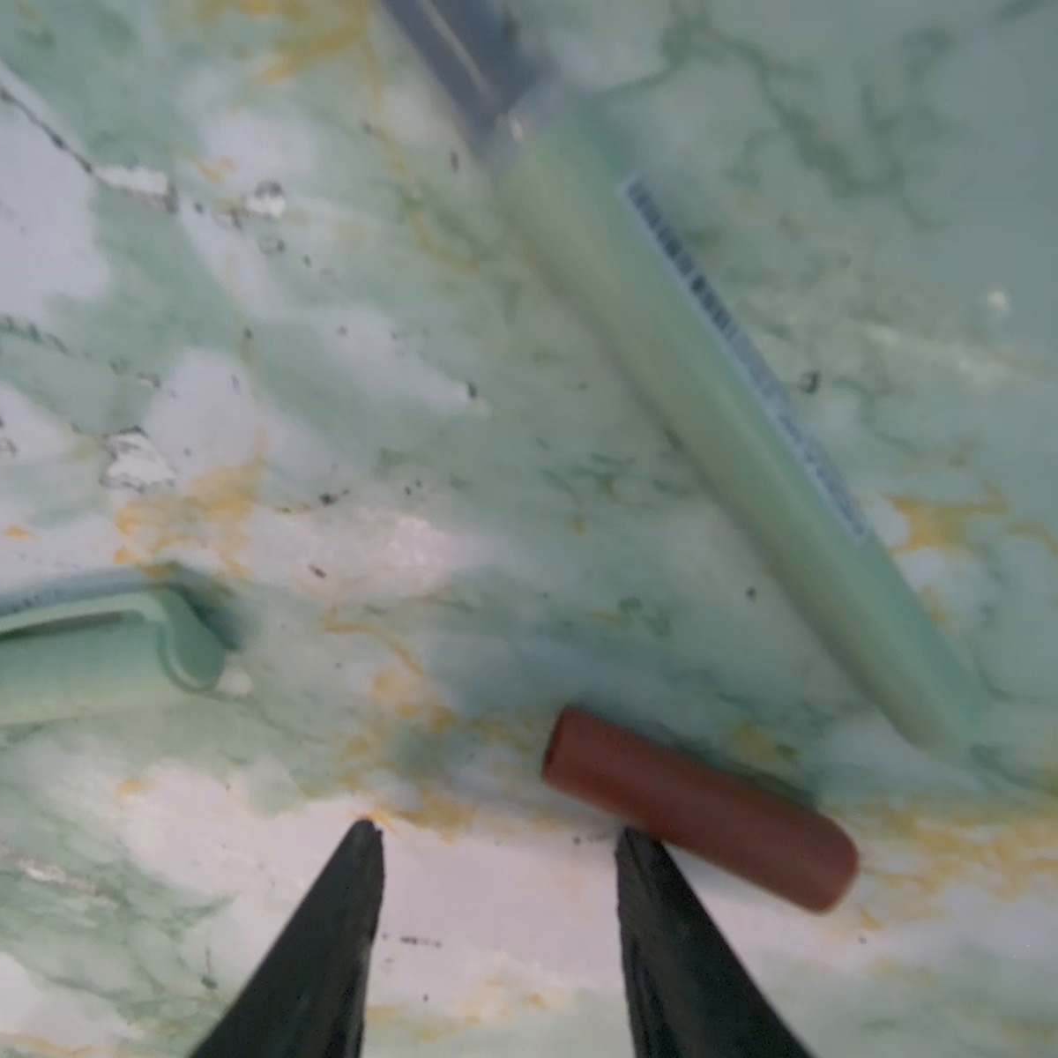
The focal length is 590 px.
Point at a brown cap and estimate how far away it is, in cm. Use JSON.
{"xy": [701, 809], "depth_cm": 8.3}
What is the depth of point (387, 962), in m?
0.118
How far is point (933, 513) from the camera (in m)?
0.070
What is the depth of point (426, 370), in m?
0.077
